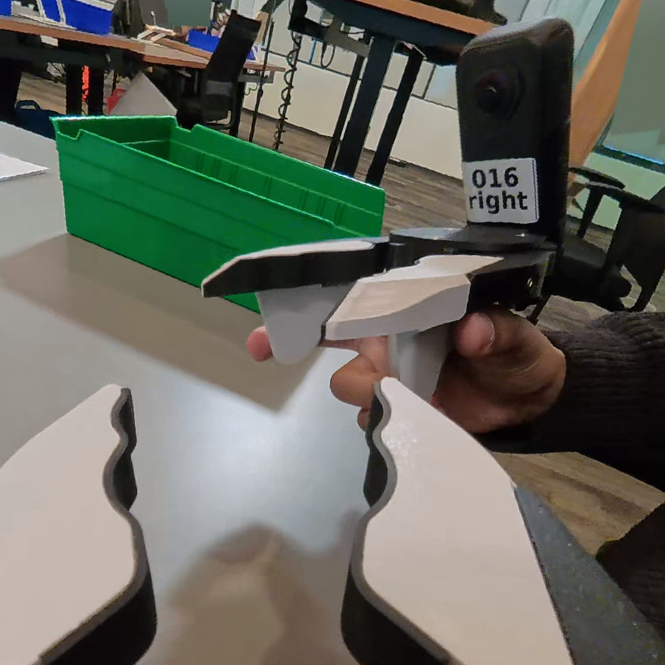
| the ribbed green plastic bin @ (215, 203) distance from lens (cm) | 43.9 |
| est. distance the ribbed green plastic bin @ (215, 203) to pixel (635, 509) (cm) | 183.3 |
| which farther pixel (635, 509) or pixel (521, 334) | pixel (635, 509) |
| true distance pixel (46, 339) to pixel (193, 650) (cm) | 24.8 |
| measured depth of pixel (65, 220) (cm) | 53.1 |
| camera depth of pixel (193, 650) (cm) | 18.0 |
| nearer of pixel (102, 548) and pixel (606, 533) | pixel (102, 548) |
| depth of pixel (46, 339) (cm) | 33.5 |
